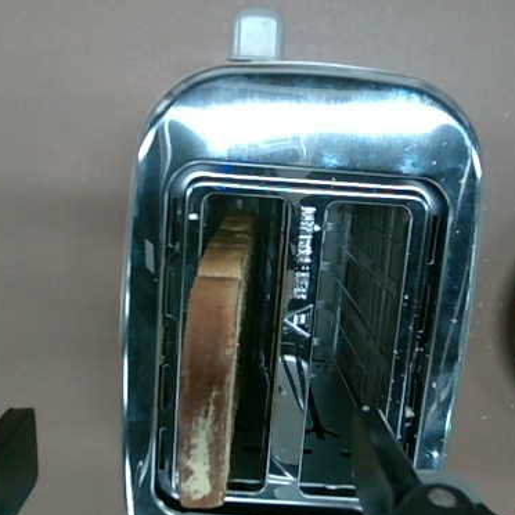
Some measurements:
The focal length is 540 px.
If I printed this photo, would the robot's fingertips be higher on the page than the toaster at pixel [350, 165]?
no
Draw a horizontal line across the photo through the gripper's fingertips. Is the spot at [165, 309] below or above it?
above
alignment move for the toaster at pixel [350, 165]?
right: 6.0 centimeters / up: 7.8 centimeters
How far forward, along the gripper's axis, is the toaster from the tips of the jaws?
6.3 centimeters
